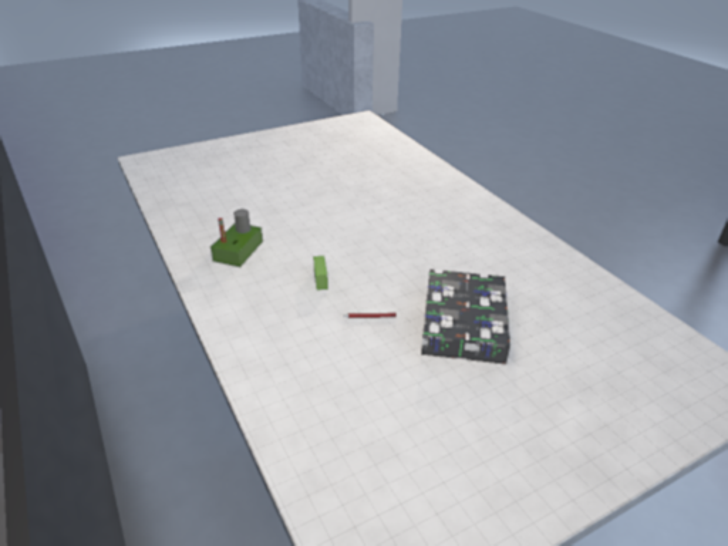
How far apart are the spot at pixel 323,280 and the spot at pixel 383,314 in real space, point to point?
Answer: 14.0 centimeters.
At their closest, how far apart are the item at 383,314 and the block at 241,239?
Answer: 26.0 centimeters.
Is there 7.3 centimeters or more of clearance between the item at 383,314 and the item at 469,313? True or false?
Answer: False.
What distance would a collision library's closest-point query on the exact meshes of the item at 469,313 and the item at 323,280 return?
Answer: 19.0 centimeters.
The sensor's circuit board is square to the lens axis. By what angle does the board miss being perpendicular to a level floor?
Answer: 36°.
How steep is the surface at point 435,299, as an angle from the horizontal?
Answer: 0°.
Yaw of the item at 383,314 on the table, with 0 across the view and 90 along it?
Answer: 2°.
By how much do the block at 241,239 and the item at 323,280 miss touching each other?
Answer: 14.4 centimeters.
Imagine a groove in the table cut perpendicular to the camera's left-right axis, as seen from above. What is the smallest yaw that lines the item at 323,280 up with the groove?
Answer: 9°.
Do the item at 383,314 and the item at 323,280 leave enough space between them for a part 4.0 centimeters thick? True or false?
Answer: True.
